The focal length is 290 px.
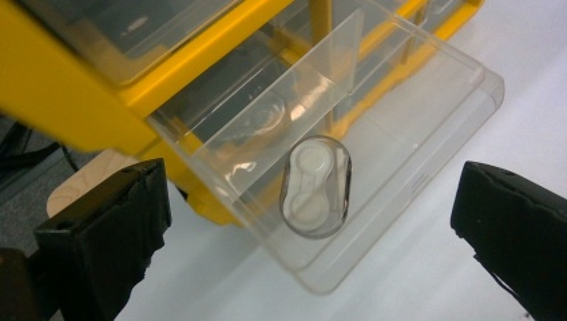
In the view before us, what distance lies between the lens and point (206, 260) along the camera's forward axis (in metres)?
0.302

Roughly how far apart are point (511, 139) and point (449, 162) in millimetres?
72

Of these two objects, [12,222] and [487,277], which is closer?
[487,277]

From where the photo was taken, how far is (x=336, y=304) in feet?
0.901

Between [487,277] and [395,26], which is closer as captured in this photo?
[395,26]

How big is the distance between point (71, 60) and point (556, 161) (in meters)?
0.408

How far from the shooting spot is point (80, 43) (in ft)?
0.317

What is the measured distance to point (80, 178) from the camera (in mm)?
371

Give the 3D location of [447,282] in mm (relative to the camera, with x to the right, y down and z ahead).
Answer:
(154, 115, 271)

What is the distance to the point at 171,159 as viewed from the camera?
0.506 feet

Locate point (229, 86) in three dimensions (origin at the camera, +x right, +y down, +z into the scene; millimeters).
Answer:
(-43, -58, 227)

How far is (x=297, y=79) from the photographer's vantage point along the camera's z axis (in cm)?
14.5

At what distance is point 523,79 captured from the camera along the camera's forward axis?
0.334m

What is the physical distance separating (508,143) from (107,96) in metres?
0.369

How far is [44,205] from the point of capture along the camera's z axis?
103.6 centimetres

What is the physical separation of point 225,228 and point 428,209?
212 millimetres

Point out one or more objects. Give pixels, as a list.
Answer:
- clear drawer (375,154)

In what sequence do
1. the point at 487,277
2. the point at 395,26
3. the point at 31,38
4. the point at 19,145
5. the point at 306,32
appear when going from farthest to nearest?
the point at 19,145 → the point at 487,277 → the point at 306,32 → the point at 395,26 → the point at 31,38
